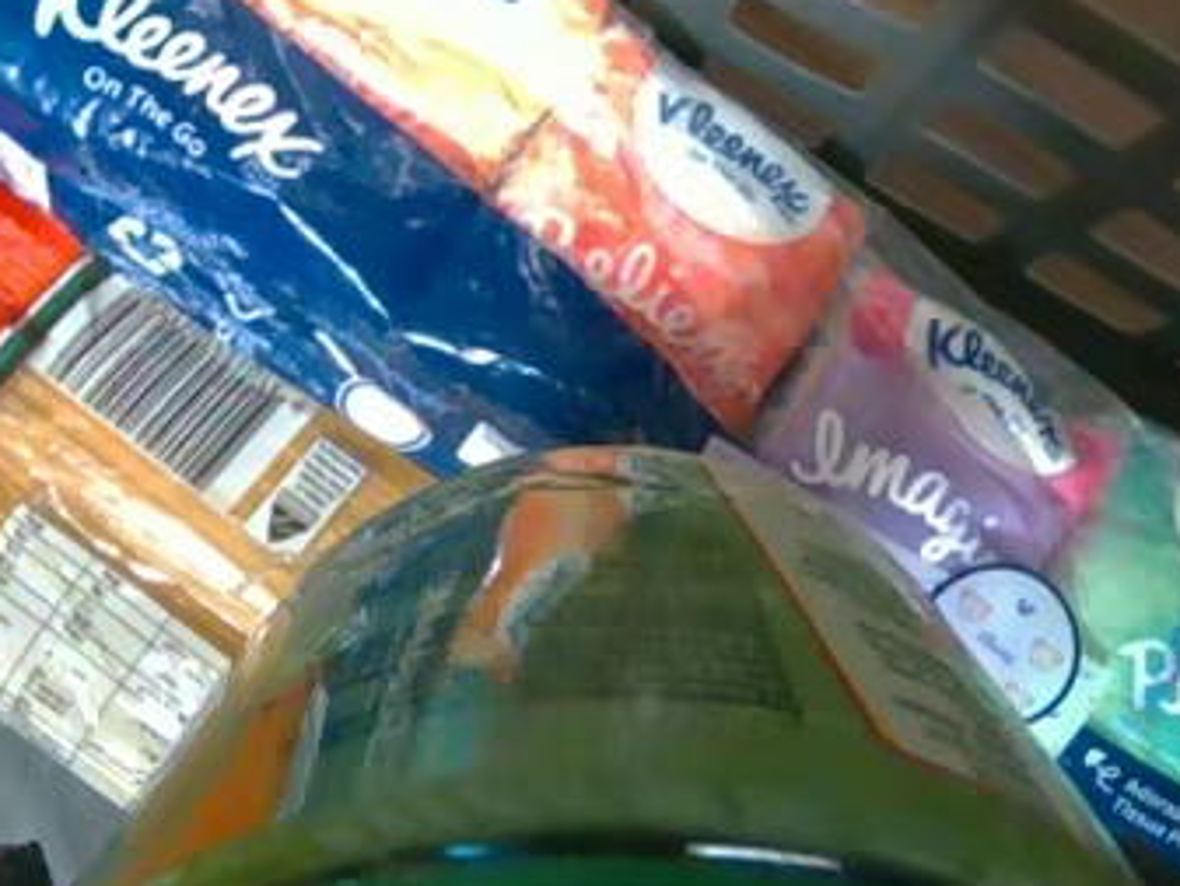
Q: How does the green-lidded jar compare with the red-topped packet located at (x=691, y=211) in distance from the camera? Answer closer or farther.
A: Closer
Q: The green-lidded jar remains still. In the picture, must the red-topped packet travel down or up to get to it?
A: Down
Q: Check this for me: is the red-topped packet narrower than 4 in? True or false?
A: True
